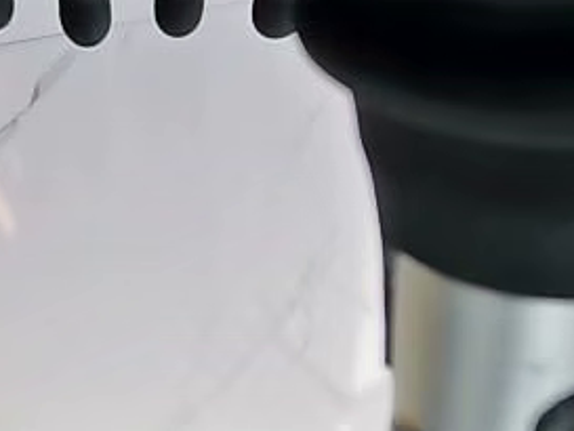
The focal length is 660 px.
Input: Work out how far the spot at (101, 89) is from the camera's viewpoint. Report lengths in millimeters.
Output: 576 mm
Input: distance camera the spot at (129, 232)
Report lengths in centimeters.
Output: 66.4 cm
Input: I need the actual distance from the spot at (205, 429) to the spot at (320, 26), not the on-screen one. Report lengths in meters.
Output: 0.865 m
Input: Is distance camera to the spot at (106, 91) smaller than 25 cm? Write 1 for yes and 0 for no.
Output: 0
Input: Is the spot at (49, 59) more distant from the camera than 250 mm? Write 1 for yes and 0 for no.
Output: 1
